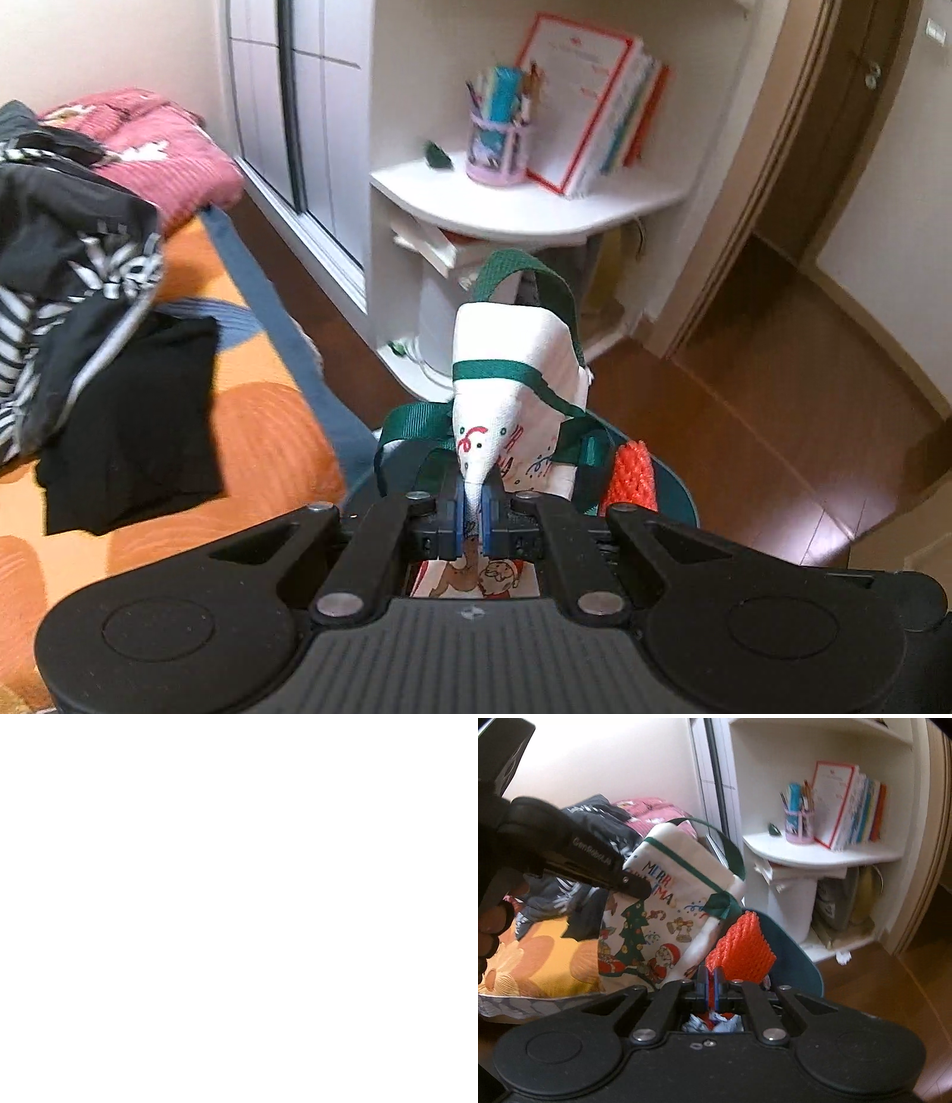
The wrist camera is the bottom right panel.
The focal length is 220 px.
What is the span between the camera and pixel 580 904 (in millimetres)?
524

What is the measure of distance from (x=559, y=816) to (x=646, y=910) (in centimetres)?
12.8

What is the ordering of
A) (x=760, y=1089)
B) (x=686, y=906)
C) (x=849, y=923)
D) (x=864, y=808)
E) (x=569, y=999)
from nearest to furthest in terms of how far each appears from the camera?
(x=760, y=1089) < (x=686, y=906) < (x=569, y=999) < (x=864, y=808) < (x=849, y=923)

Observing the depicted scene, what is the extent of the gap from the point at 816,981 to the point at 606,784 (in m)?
1.823

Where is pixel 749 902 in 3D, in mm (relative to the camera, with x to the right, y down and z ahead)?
(155, -70, 890)

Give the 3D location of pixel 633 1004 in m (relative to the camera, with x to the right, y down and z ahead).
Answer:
(-0.029, 0.032, 0.075)

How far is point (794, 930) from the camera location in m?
0.801

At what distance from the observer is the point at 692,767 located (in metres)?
1.390

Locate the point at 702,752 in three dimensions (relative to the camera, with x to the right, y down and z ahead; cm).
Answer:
(-5.0, -100.0, 104.1)

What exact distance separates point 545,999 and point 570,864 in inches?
19.87

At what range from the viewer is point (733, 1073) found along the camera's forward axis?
0.043 metres

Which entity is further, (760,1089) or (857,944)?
(857,944)

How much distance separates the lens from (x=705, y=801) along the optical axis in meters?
1.463

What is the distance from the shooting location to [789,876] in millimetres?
614

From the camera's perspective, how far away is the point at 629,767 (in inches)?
50.66

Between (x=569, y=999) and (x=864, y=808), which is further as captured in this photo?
(x=864, y=808)

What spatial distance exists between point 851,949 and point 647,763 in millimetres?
1752

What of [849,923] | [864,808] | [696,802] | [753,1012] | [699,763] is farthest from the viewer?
[696,802]

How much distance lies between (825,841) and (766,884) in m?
0.291

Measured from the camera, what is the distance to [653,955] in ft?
0.703

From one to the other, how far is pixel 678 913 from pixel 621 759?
5.576 ft

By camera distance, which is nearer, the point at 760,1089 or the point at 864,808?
the point at 760,1089

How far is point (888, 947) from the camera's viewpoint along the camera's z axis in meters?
0.721
